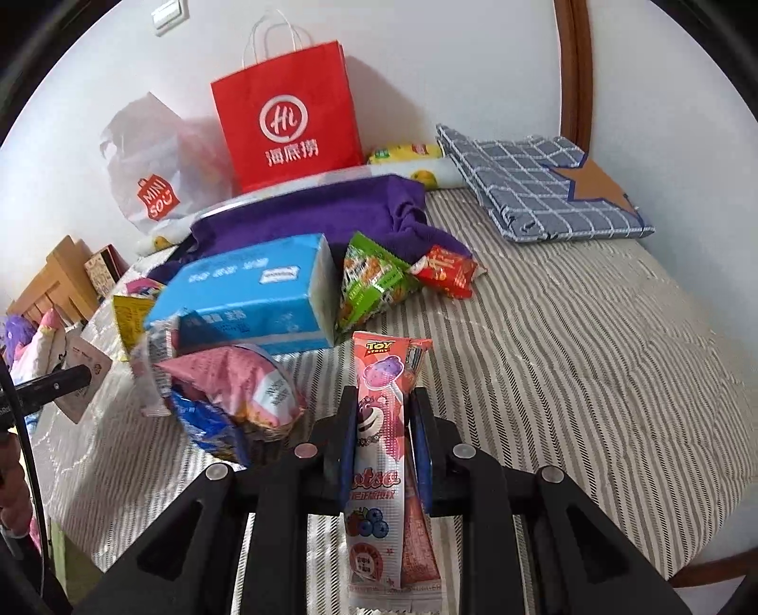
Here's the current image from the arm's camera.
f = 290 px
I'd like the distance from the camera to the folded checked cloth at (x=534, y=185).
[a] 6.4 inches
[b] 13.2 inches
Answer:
b
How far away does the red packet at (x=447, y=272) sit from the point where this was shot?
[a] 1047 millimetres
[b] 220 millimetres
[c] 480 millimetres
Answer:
b
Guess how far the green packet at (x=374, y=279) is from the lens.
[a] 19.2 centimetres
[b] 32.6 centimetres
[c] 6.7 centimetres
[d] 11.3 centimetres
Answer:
a
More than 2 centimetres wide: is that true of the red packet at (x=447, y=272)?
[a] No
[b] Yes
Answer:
b
